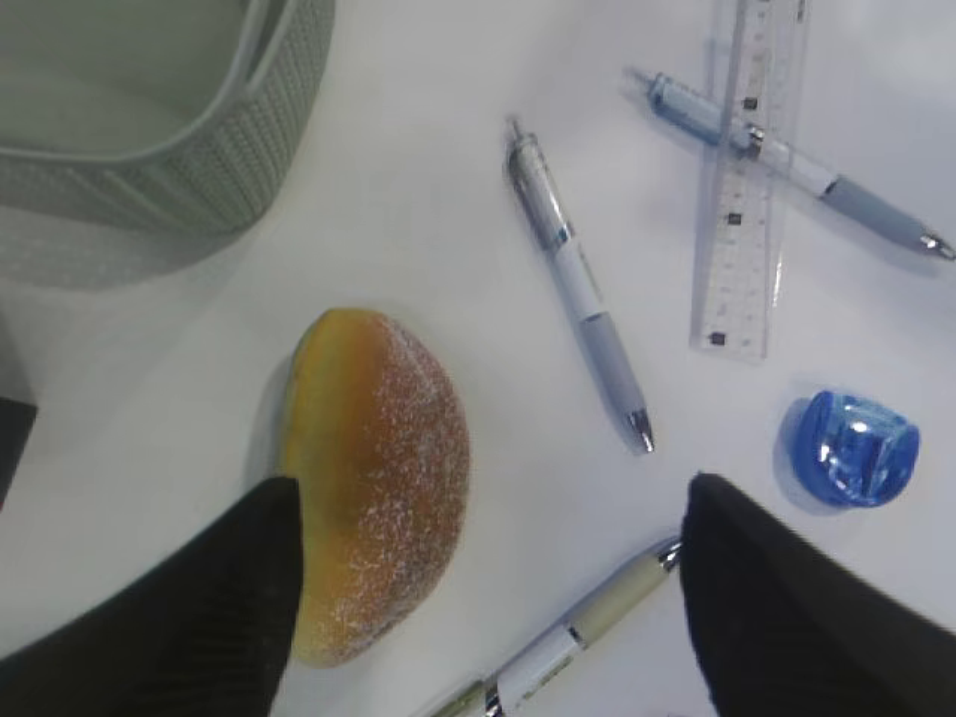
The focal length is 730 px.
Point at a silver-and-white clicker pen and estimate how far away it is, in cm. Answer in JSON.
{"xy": [529, 172], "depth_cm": 30.1}
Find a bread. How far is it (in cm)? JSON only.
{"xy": [374, 447], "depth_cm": 22.1}
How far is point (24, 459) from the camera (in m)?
0.283
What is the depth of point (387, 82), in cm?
32.2
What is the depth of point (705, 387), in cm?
28.5
